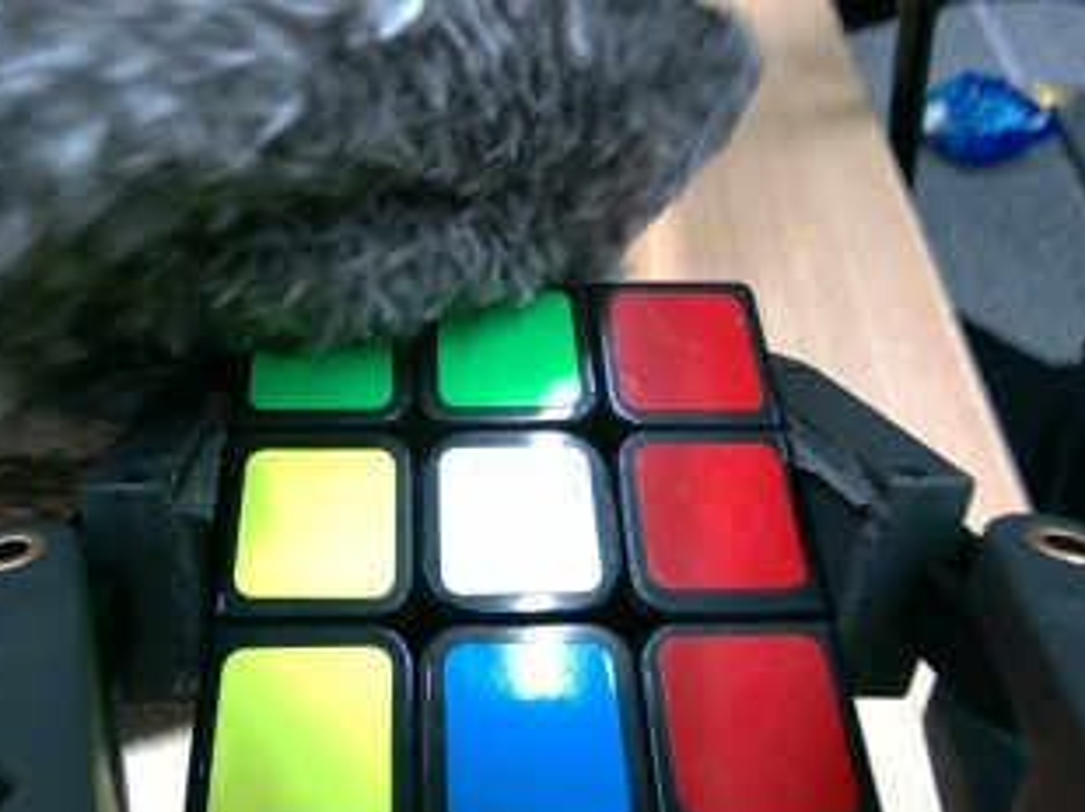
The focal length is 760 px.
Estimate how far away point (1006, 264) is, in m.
1.045
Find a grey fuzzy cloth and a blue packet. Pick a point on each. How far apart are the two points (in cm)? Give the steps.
Grey fuzzy cloth: pixel (36, 194), depth ≈ 7.6 cm
Blue packet: pixel (985, 120), depth ≈ 112.9 cm
Gap in the image plane ≈ 96.1 cm
Depth gap = 112.9 - 7.6 = 105.3 cm
Distance = sqrt(gap in the image plane^2 + depth gap^2) = sqrt(96.1^2 + 105.3^2) = 142.6 cm
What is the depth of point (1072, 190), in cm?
110.9
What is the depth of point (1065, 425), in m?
0.267
